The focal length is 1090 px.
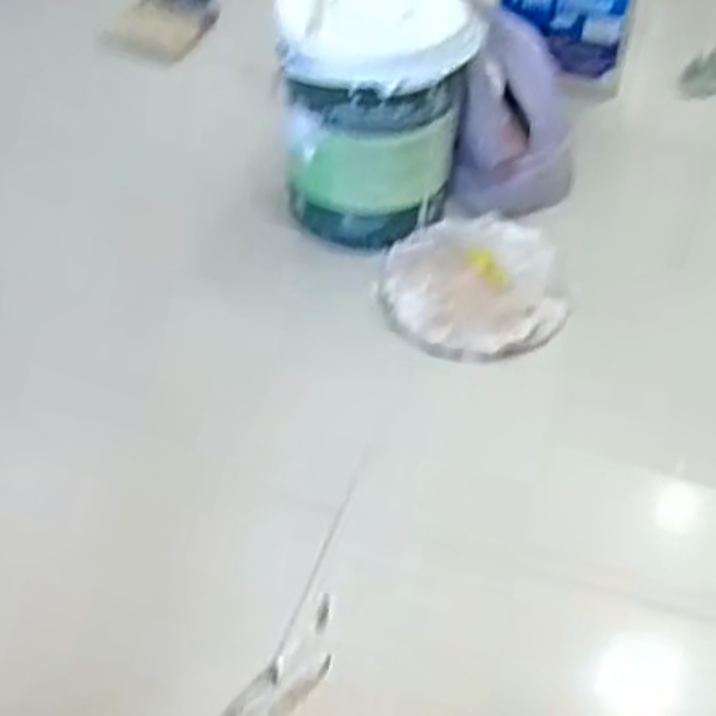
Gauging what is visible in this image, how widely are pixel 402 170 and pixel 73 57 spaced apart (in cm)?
89.9

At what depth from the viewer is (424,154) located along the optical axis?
3.348ft

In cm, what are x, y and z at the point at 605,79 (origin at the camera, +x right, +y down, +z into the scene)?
(28.2, -31.6, 126.3)

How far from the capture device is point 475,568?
0.82m

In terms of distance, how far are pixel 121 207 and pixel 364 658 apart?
793mm

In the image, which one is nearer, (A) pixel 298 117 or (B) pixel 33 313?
(A) pixel 298 117

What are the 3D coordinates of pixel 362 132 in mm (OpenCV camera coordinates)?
(4, -199, 978)

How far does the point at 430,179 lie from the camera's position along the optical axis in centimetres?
104.9

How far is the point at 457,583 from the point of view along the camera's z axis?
812 millimetres

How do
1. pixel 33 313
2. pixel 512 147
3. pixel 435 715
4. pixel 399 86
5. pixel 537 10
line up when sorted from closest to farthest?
pixel 435 715 → pixel 399 86 → pixel 512 147 → pixel 537 10 → pixel 33 313

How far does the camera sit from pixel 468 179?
1.10m

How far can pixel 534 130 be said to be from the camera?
1.08 m

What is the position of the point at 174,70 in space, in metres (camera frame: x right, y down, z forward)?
(-0.215, -0.336, 1.299)

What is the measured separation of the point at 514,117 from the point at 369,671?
56.4 centimetres

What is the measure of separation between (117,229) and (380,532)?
2.354ft

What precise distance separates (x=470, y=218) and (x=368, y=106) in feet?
0.64

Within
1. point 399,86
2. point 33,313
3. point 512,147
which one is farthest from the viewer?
point 33,313

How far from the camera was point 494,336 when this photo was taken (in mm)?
1000

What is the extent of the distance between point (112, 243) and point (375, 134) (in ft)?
1.79

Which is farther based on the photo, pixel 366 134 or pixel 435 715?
pixel 366 134

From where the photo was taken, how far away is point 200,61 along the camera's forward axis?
1301 mm

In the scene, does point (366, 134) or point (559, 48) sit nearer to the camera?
point (366, 134)

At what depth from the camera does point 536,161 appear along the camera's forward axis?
1.10 metres
